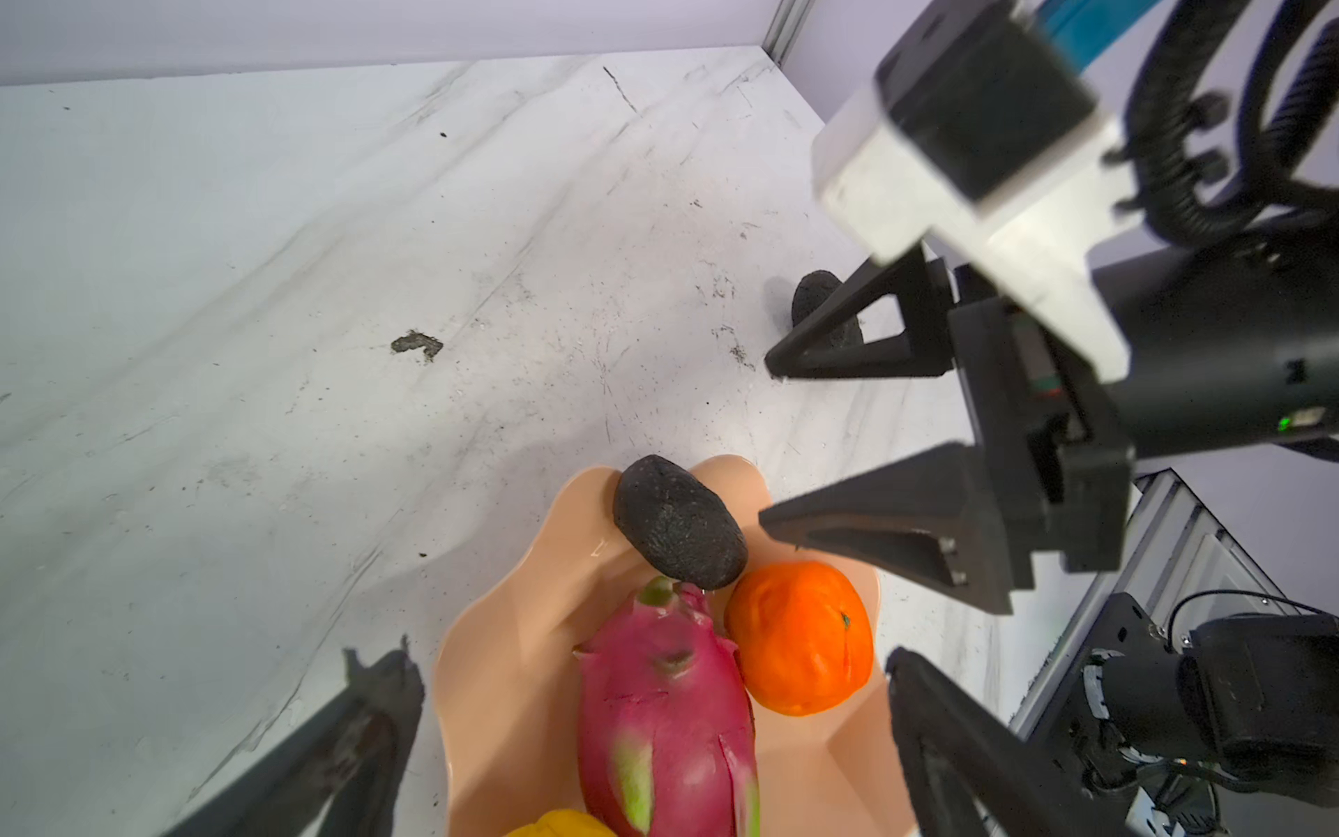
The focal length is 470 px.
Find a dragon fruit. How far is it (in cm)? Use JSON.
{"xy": [667, 765], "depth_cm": 19.0}
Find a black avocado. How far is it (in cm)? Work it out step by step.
Position in the image: (671, 515)
Edge pixels: (625, 470), (734, 580)
Span in pixels = sqrt((734 - 625)^2 + (580 - 470)^2) = 155 px
Actual span: about 8.5 cm
Depth = focal length * actual span / span in pixels = 470 * 8.5 / 155 = 25.8 cm
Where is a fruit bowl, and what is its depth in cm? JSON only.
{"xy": [504, 675], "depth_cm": 22.8}
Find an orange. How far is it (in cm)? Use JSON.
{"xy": [797, 620], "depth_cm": 22.9}
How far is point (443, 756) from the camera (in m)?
0.238
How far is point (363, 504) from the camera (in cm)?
27.5
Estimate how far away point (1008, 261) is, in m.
0.109
